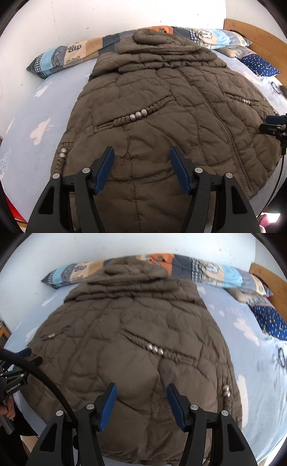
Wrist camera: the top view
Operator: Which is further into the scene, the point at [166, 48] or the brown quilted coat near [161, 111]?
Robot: The farther one is the point at [166, 48].
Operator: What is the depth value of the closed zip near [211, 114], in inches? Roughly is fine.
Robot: Its depth is about 6 in.
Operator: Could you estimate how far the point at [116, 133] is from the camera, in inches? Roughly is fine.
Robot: The point at [116, 133] sits about 6 in away.
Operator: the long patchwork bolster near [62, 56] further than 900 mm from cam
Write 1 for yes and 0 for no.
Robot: 0
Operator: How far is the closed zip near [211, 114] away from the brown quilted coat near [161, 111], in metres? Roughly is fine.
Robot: I'd say 0.08 m.
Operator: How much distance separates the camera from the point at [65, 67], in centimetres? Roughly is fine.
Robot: About 53 cm from the camera.
